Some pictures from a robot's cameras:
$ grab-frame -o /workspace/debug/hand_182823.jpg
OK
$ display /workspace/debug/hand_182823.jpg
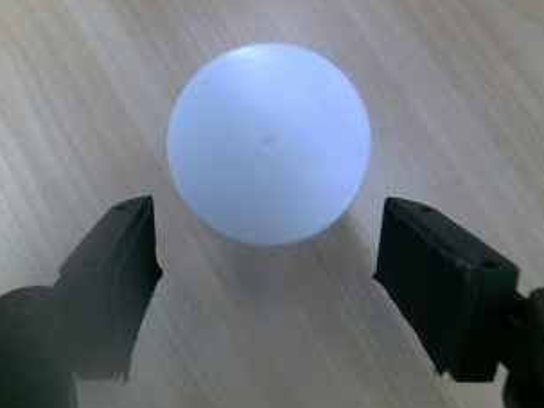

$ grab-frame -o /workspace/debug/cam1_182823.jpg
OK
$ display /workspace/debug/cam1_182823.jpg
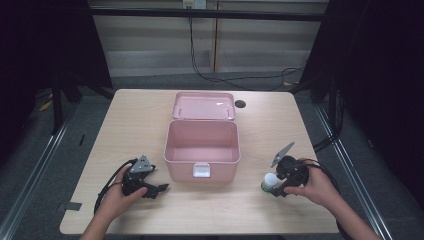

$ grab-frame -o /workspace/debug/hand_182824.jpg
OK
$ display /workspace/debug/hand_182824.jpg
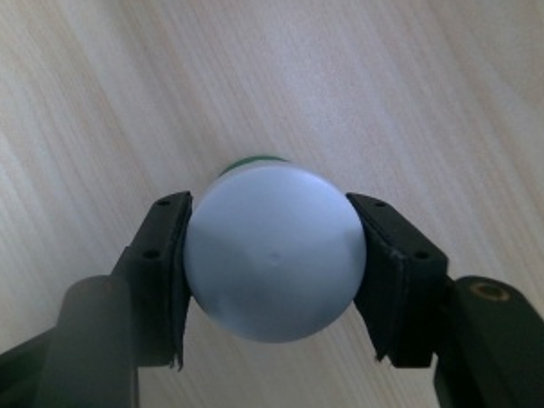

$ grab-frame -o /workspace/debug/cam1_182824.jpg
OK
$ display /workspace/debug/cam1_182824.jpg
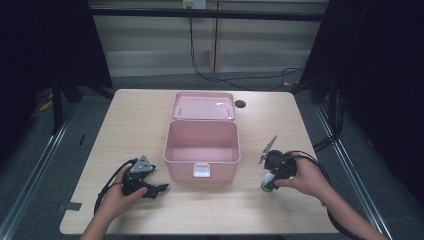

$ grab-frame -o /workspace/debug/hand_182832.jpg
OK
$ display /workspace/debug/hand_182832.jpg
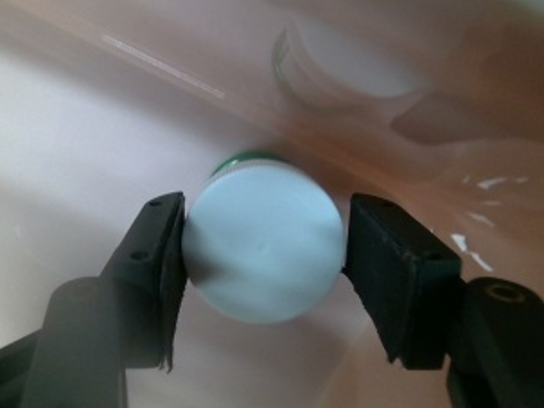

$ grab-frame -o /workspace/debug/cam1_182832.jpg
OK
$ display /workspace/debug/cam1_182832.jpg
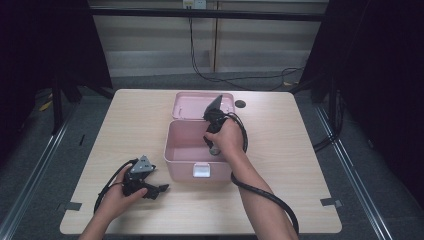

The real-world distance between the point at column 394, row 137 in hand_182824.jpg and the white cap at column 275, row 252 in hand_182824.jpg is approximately 8.0 cm.
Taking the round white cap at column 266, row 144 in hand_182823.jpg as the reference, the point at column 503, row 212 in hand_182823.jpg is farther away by 5.9 cm.
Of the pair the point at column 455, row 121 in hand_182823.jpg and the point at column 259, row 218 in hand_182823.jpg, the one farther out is the point at column 455, row 121 in hand_182823.jpg.
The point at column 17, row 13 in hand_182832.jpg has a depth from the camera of 13.3 cm.
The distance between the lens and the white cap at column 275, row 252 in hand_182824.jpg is 8.3 cm.
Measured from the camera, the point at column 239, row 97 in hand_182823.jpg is 7.7 cm away.
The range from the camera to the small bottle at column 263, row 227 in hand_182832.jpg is 8.5 cm.
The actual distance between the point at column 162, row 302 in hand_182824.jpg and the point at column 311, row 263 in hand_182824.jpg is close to 3.2 cm.
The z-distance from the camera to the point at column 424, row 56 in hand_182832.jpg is 14.7 cm.
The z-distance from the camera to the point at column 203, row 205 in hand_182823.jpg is 7.8 cm.
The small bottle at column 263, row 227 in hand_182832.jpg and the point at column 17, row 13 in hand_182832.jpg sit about 12.8 cm from each other.
